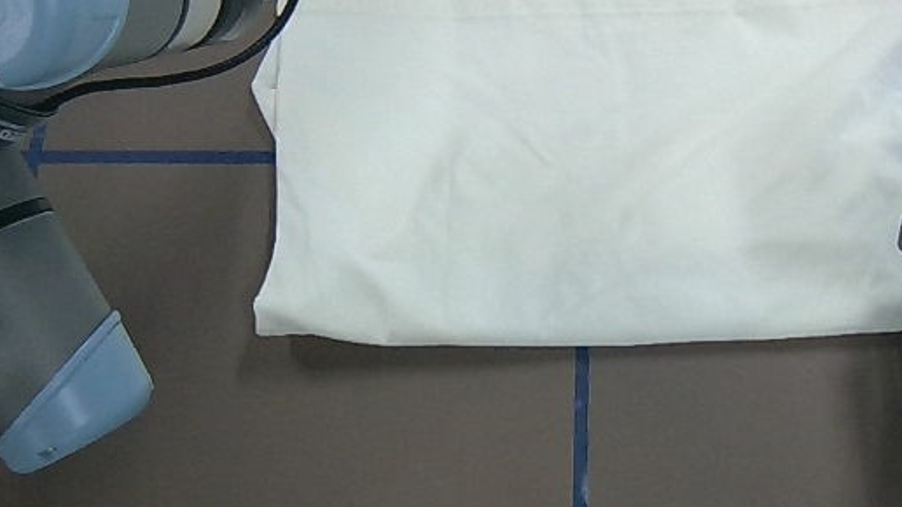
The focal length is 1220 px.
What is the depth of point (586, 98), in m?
0.906
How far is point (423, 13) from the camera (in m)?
0.937
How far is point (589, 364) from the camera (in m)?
0.848
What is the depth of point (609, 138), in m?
0.893
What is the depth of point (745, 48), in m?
0.929
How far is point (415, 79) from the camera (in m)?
0.916
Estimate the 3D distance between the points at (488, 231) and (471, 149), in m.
0.068
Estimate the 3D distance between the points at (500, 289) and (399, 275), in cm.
7.0
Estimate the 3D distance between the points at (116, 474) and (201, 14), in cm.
35.4
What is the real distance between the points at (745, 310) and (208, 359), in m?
0.372
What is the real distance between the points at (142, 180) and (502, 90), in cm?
27.1
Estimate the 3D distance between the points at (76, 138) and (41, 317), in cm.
39.6
